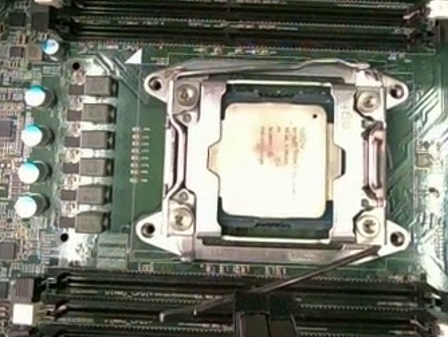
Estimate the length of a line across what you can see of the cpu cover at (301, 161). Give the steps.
Actual size ~ 8.3 cm
Opposite edges: (165, 161), (386, 161)
Size in pixels = 386 - 165 = 221 px
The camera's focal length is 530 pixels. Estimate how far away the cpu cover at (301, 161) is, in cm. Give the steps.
Depth = focal length * actual size / size in pixels = 530 * 8.3 / 221 = 19.9 cm
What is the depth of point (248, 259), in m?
0.200
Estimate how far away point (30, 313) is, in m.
0.180
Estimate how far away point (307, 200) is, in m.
0.195
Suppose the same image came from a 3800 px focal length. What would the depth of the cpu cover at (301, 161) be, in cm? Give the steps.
Depth = focal length * actual size / size in pixels = 3800 * 8.3 / 221 = 142.7 cm
